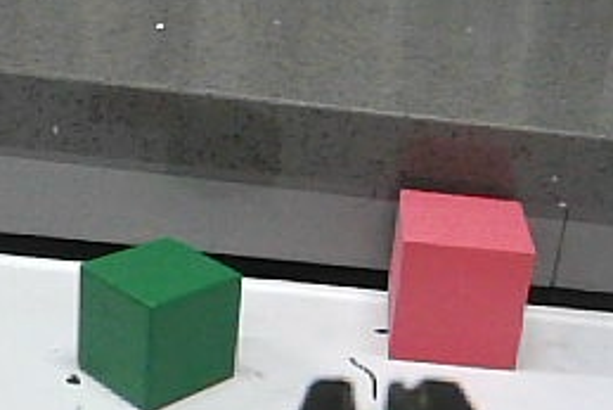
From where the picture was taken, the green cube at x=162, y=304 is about 45 centimeters away.
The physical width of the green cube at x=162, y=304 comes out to 6 centimeters.
